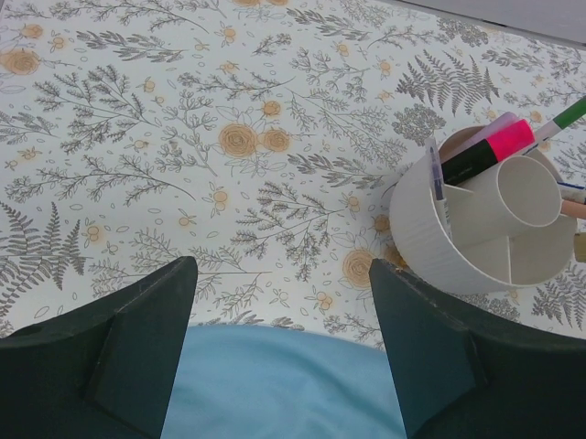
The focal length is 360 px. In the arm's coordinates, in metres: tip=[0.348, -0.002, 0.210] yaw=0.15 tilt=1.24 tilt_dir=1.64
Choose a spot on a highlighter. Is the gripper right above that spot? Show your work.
Highlighter: at (509, 141)
Going straight down, the gripper lands at: (234, 312)
Offset right in the image ≈ 0.210 m
Offset up in the image ≈ 0.135 m
Image right, in the arm's axes = (cos(yaw), sin(yaw)) = (cos(0.15), sin(0.15)) = (0.989, 0.149)
Image up, in the arm's axes = (-sin(yaw), cos(yaw)) = (-0.149, 0.989)
Move = offset right · image right + offset up · image up = 0.210 · (0.989, 0.149) + 0.135 · (-0.149, 0.989) = (0.188, 0.165) m
New position = tip + move = (0.348, -0.002) + (0.188, 0.165) = (0.536, 0.163) m
Length of the move = √(0.188² + 0.165²) = 0.250 m
Lined up (within 0.02 m)? 0.250 ≥ 0.02, so no
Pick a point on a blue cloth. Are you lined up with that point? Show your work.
Blue cloth: at (251, 381)
Going straight down, the gripper lands at: (234, 312)
Offset right in the image ≈ 0.016 m
Offset up in the image ≈ -0.057 m
Image right, in the arm's axes = (cos(yaw), sin(yaw)) = (cos(0.15), sin(0.15)) = (0.989, 0.149)
Image up, in the arm's axes = (-sin(yaw), cos(yaw)) = (-0.149, 0.989)
Move = offset right · image right + offset up · image up = 0.016 · (0.989, 0.149) + (-0.057) · (-0.149, 0.989) = (0.024, -0.054) m
New position = tip + move = (0.348, -0.002) + (0.024, -0.054) = (0.372, -0.056) m
Length of the move = √(0.024² + (-0.054)²) = 0.059 m
Lined up (within 0.02 m)? 0.059 ≥ 0.02, so no
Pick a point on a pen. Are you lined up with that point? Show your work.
Pen: at (572, 113)
Going straight down, the gripper lands at: (234, 312)
Offset right in the image ≈ 0.262 m
Offset up in the image ≈ 0.159 m
Image right, in the arm's axes = (cos(yaw), sin(yaw)) = (cos(0.15), sin(0.15)) = (0.989, 0.149)
Image up, in the arm's axes = (-sin(yaw), cos(yaw)) = (-0.149, 0.989)
Move = offset right · image right + offset up · image up = 0.262 · (0.989, 0.149) + 0.159 · (-0.149, 0.989) = (0.235, 0.196) m
New position = tip + move = (0.348, -0.002) + (0.235, 0.196) = (0.583, 0.194) m
Length of the move = √(0.235² + 0.196²) = 0.306 m
Lined up (within 0.02 m)? 0.306 ≥ 0.02, so no
